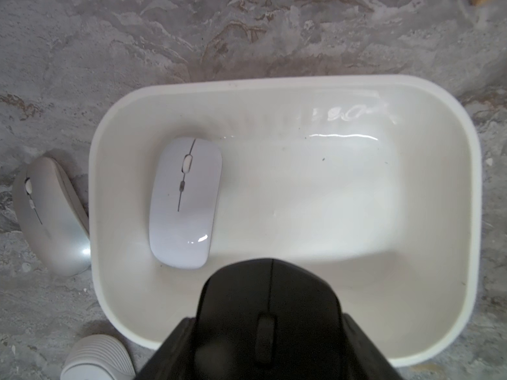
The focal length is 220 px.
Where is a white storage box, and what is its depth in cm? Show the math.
Location: (474, 202)
Edge pixels: (90, 221), (481, 221)
Size in the image = 481 - 90 = 391 px
Actual size ~ 24.2 cm
Depth = focal length * actual size / size in the image = 220 * 24.2 / 391 = 13.6 cm
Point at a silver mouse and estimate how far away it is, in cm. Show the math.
Location: (49, 216)
Edge pixels: (26, 168), (79, 272)
Size in the image = sqrt((79 - 26)**2 + (272 - 168)**2) = 117 px
Actual size ~ 10.4 cm
Depth = focal length * actual size / size in the image = 220 * 10.4 / 117 = 19.6 cm
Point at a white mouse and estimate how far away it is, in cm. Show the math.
Location: (185, 202)
Edge pixels: (151, 197), (215, 207)
Size in the image = sqrt((215 - 151)**2 + (207 - 197)**2) = 65 px
Actual size ~ 5.5 cm
Depth = focal length * actual size / size in the image = 220 * 5.5 / 65 = 18.6 cm
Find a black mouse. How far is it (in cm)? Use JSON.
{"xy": [268, 297], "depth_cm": 8.1}
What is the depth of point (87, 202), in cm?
21.9
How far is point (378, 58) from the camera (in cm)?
18.7
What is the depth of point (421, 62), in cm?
18.4
